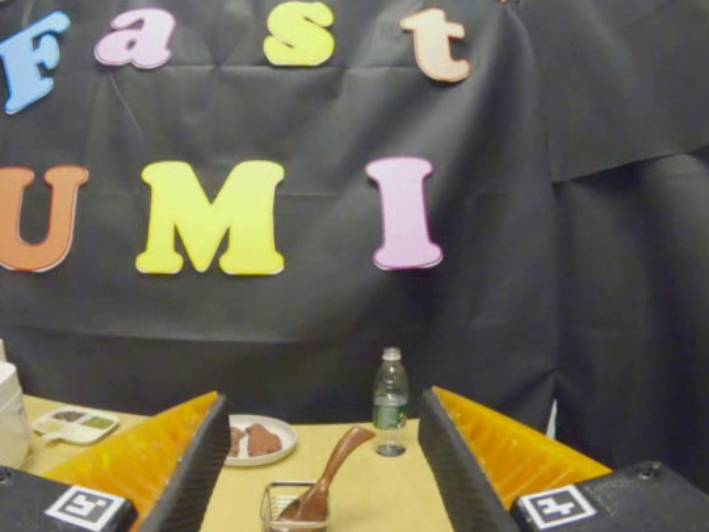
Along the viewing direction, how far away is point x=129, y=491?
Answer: Around 7.8 centimeters.
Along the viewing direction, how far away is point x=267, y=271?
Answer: Around 96.4 centimeters.
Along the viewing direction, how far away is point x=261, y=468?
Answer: Around 61.3 centimeters.
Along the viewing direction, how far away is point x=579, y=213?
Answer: Around 99.1 centimeters.
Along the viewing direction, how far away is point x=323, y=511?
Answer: Around 38.7 centimeters.
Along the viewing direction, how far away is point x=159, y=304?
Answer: Around 90.5 centimeters.
